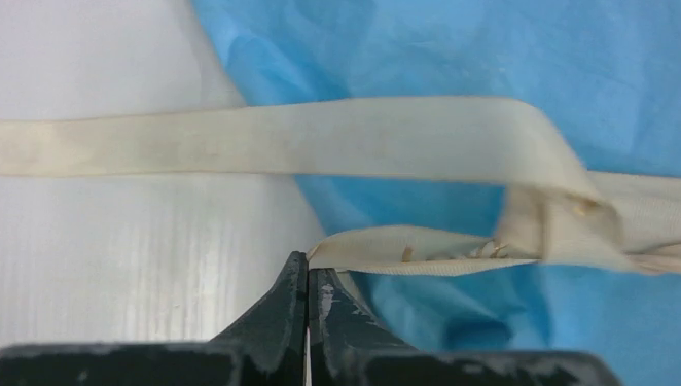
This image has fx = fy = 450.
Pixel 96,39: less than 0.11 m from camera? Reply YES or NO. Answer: NO
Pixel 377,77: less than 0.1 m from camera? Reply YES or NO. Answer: NO
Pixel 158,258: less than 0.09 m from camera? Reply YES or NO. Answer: NO
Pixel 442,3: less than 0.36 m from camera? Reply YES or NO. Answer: YES
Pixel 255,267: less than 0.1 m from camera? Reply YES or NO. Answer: NO
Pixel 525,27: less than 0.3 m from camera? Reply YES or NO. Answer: YES
